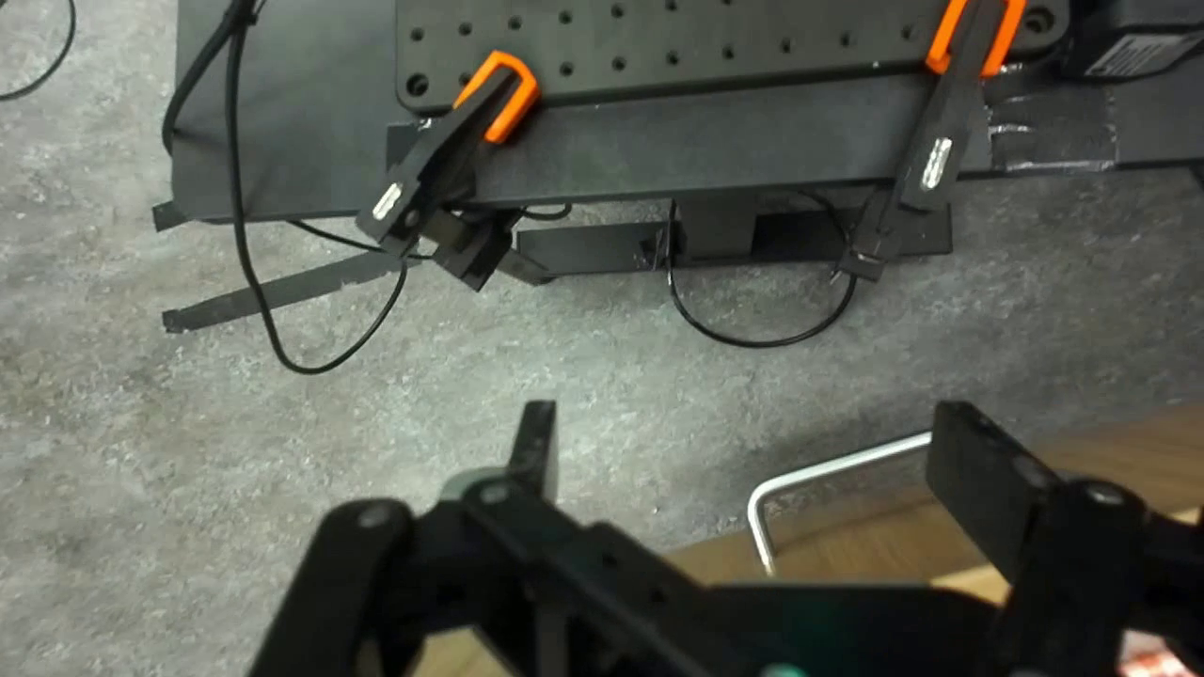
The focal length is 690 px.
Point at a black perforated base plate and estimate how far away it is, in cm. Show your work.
Position in the image: (612, 50)
Edges: (398, 56), (924, 56)
Span in the image = 924 - 398 = 526 px
True span ≈ 23.9 cm
Depth = focal length * true span / span in the image = 690 * 23.9 / 526 = 31.4 cm
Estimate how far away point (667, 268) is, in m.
1.040
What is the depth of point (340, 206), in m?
0.368
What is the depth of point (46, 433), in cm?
130.9
